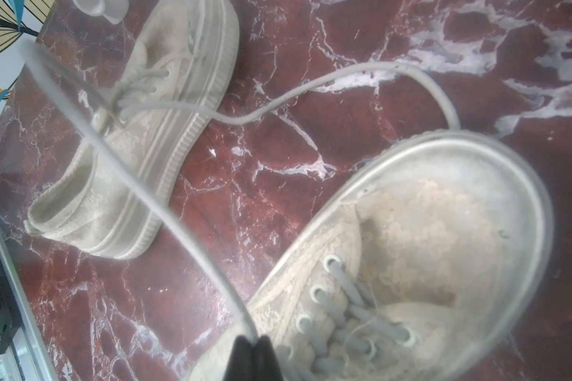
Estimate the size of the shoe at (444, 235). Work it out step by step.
Actual size ≈ 12.0 cm
Endpoints: (318, 380), (516, 154)
Apparent size = √((516 - 318)² + (380 - 154)²) = 300 px
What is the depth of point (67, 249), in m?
0.309
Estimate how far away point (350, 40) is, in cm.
18.9
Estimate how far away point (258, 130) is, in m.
0.214
